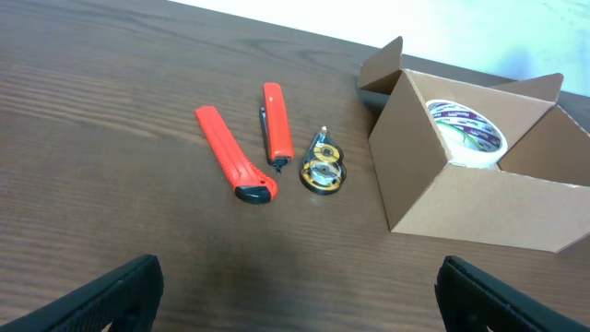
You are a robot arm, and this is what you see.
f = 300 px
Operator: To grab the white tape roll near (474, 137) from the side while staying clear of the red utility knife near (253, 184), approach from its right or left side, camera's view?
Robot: Right.
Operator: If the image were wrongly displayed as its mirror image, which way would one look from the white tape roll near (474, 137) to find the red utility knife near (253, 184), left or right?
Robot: Right.
